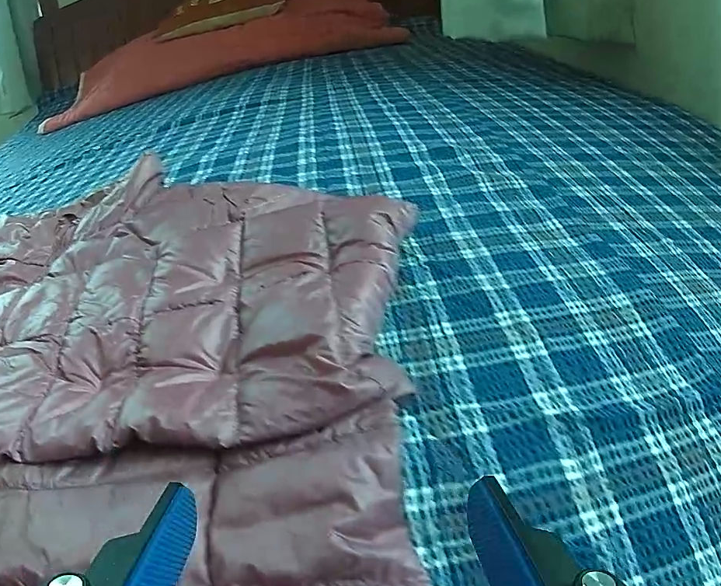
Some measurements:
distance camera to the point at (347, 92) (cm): 66
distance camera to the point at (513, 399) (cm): 19
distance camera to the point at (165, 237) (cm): 30
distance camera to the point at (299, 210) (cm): 29
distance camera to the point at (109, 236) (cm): 32
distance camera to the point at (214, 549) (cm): 13
